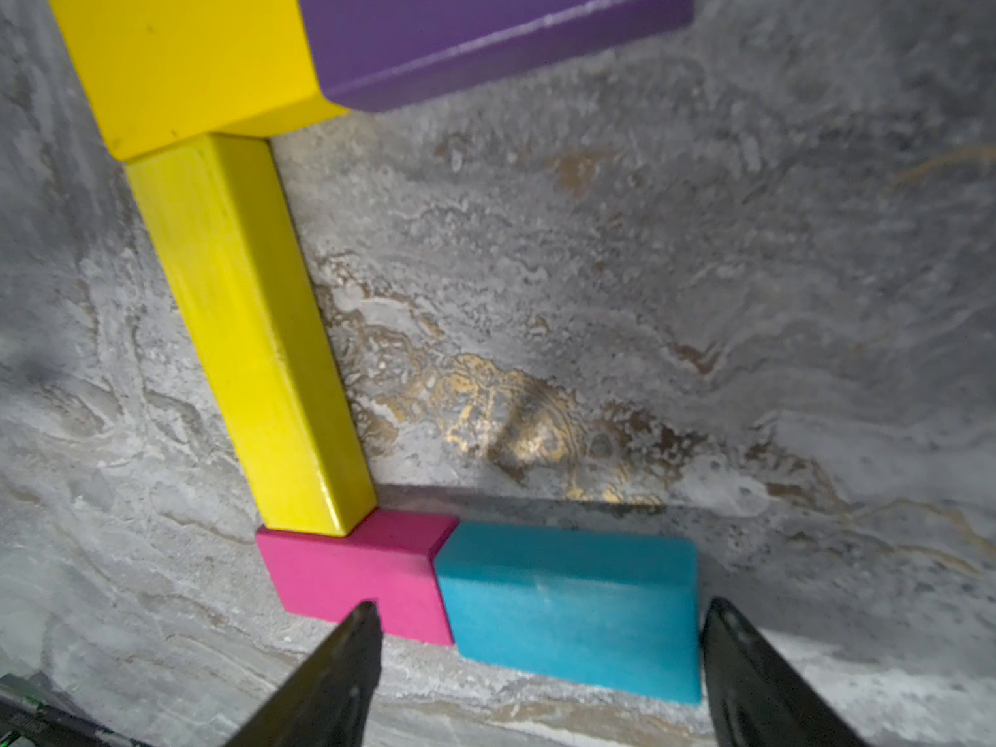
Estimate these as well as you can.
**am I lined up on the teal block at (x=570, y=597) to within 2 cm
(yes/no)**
Yes

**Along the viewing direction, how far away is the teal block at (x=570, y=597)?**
Roughly 9.5 cm

